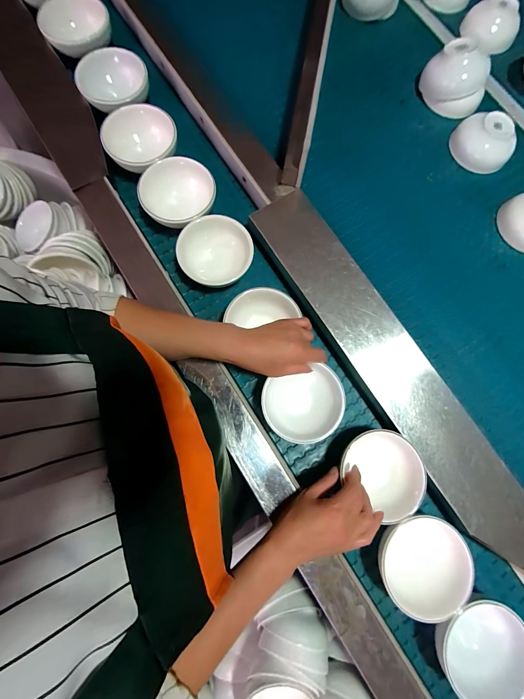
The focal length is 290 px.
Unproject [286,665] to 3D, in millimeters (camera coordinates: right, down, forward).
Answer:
(38, 479, 447)

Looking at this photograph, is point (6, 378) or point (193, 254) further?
point (193, 254)

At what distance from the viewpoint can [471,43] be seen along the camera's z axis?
1.598 feet

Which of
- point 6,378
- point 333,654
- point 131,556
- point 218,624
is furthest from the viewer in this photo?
point 333,654

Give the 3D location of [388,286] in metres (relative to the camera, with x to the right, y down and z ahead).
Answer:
(0.216, -0.109, 0.482)

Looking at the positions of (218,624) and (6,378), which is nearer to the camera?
(6,378)

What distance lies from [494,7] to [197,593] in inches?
44.47

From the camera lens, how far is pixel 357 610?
0.363m

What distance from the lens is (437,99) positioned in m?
0.545

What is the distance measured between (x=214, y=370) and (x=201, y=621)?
255mm

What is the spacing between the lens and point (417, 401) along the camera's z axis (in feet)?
1.354

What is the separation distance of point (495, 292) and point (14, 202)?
38.63 inches

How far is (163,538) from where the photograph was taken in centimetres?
20.9

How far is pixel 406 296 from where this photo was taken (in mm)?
479

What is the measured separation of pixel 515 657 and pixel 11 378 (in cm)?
61.2

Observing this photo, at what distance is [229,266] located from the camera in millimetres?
465

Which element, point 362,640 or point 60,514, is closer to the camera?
point 60,514

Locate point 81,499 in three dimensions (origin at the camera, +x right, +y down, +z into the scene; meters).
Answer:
(-0.110, 0.091, 0.180)

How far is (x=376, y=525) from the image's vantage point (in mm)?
356

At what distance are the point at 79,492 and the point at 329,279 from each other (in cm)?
38.4

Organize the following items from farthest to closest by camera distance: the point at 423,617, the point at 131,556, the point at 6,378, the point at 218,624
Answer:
the point at 423,617 → the point at 218,624 → the point at 131,556 → the point at 6,378

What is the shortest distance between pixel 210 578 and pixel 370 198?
580mm

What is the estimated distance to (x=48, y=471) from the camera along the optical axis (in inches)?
6.71
